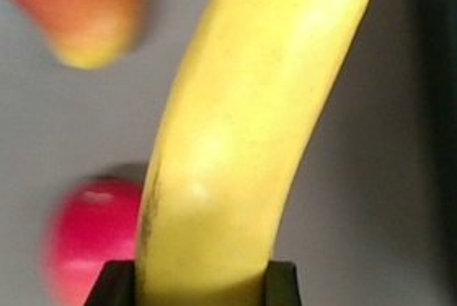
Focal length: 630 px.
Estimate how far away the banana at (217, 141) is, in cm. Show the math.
Real size ≈ 3.2 cm
Edge pixels: (158, 126), (297, 163)
Size in pixels = √((297 − 158)² + (163 − 126)²) = 144 px
Depth = focal length × real size ÷ size in pixels = 630 × 3.2 ÷ 144 = 14.0 cm
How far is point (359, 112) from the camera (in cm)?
38.2
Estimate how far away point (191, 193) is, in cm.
13.8
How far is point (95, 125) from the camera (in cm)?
38.1
